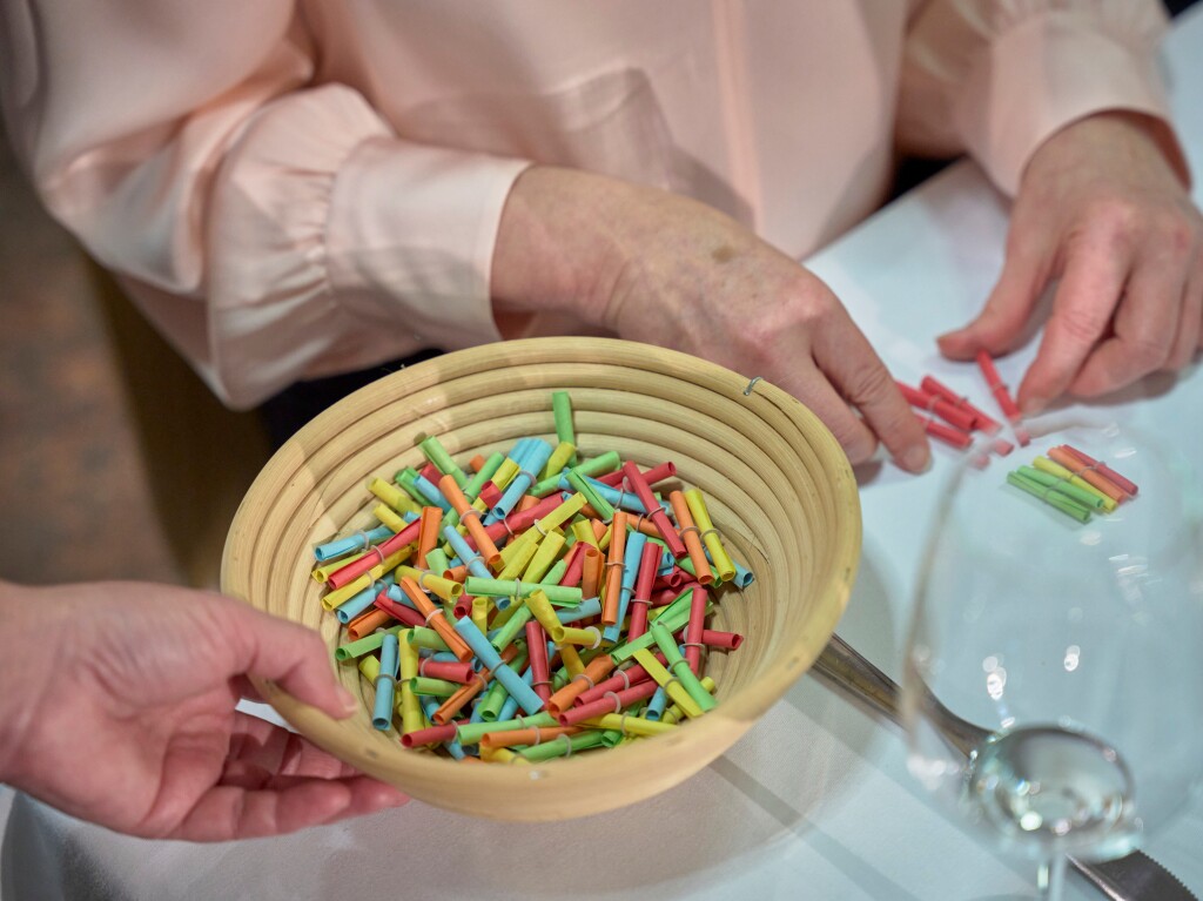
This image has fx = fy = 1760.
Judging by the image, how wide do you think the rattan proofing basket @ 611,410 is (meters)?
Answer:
Approximately 0.219 meters
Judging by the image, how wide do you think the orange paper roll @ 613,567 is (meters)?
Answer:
Approximately 0.006 meters
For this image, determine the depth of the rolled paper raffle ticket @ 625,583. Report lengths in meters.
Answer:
Approximately 0.613 meters
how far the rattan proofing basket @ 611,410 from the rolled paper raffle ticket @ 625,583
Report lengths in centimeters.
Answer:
Approximately 7.4 centimeters
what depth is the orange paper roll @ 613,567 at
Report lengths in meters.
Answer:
Approximately 0.610 meters
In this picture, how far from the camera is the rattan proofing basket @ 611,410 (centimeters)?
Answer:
Approximately 65.5 centimeters
